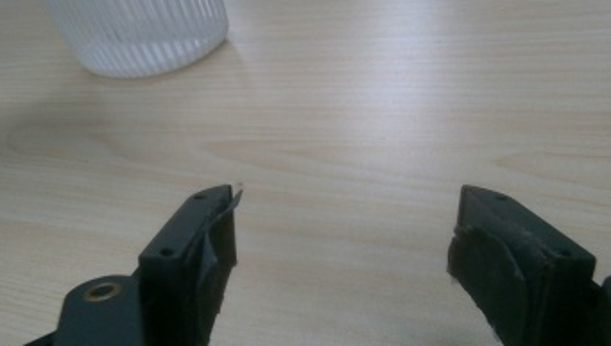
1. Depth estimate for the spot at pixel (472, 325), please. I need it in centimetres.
About 12.3 centimetres
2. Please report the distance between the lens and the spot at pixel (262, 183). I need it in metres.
About 0.191 metres
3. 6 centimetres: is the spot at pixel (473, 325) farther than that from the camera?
Yes
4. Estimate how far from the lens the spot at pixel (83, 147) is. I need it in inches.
About 9.6 inches
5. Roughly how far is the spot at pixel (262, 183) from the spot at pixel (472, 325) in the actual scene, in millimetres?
About 110 millimetres
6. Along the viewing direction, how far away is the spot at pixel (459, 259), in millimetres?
About 91 millimetres
